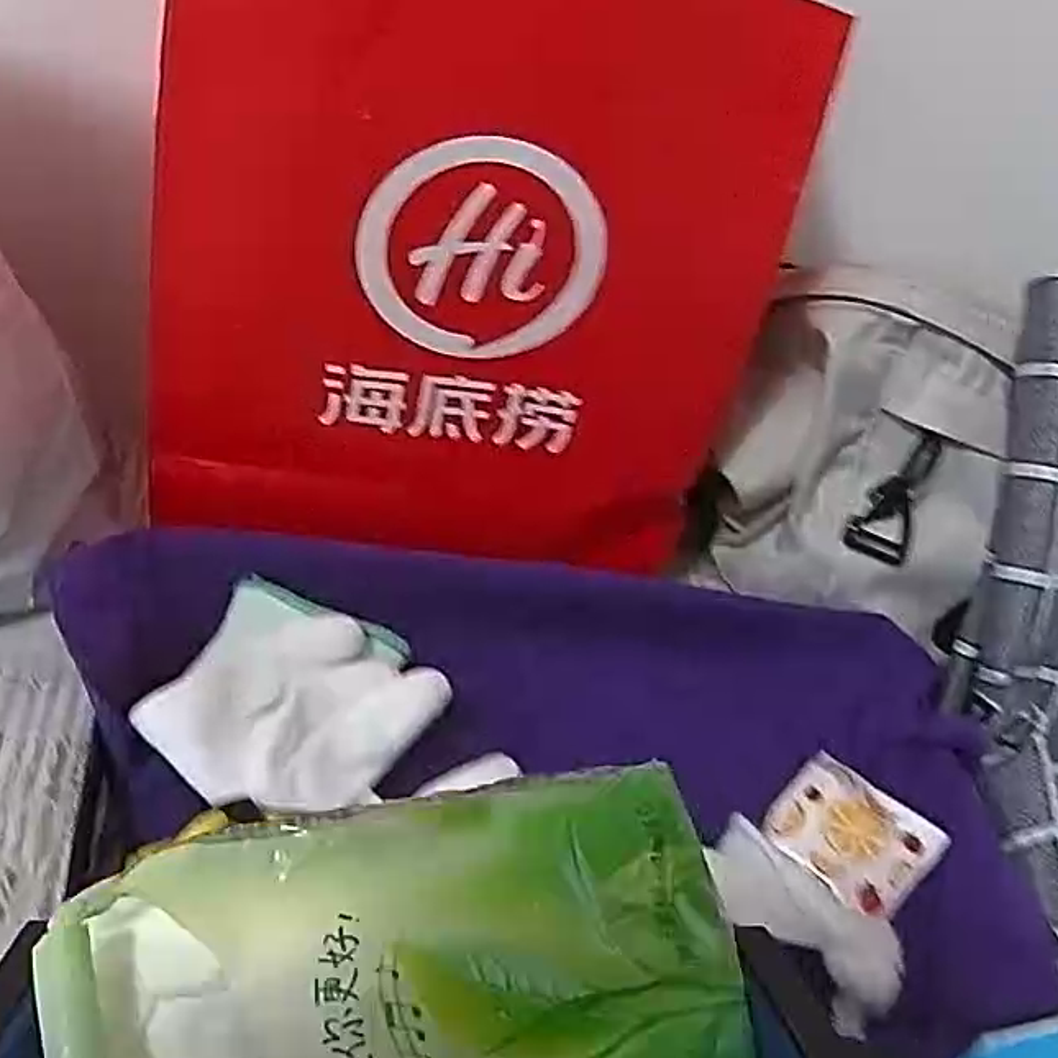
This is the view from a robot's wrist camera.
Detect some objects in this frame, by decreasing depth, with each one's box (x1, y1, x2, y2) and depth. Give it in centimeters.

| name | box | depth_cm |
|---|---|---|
| white backpack | [695, 266, 1017, 645] | 40.9 |
| white glove | [707, 815, 902, 1035] | 33.3 |
| white glove | [130, 584, 451, 812] | 32.5 |

